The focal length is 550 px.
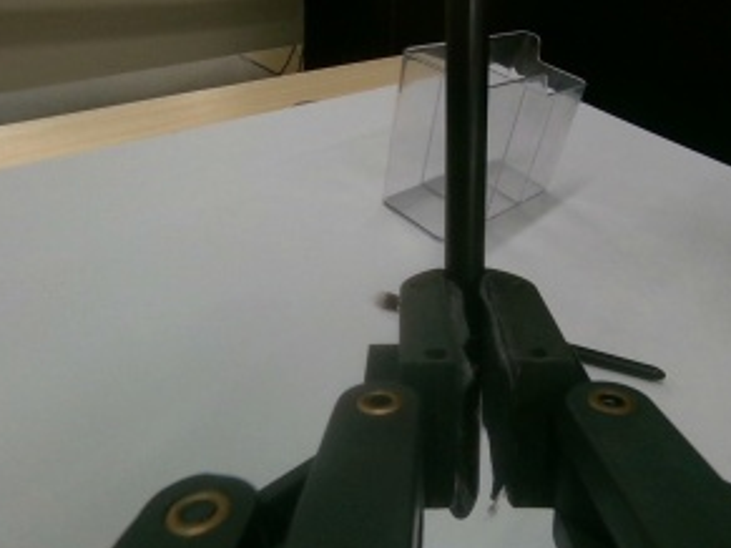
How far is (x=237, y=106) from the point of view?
0.497m

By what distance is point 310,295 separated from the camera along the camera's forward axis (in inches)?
11.28

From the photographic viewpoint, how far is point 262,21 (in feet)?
5.242

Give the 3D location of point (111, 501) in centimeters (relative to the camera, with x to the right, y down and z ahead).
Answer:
(-8.7, 7.8, 19.4)

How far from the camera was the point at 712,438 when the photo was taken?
24.1 centimetres

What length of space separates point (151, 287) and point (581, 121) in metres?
0.435

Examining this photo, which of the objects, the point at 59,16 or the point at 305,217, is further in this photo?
the point at 59,16

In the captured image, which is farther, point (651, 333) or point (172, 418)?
point (651, 333)

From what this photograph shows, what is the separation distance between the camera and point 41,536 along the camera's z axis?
183 millimetres

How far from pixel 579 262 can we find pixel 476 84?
0.945ft

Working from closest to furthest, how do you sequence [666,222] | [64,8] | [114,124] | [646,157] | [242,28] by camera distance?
[666,222], [114,124], [646,157], [64,8], [242,28]

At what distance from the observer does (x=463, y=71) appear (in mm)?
79

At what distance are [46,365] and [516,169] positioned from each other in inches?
10.89

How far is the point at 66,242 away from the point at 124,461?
14.0 cm

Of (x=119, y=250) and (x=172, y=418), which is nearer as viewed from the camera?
(x=172, y=418)

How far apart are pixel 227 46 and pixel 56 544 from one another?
1.596 m

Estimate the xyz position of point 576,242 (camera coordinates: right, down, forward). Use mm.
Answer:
(142, -21, 357)

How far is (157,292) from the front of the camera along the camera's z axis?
27.5 cm

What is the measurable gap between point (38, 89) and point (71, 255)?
4.332 feet

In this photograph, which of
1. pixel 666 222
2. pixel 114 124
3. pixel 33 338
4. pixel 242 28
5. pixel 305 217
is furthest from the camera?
pixel 242 28

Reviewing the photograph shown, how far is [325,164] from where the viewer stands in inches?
15.50

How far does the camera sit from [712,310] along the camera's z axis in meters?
0.318

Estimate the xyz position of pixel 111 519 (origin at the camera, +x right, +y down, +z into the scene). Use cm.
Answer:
(-8.5, 8.3, 18.9)
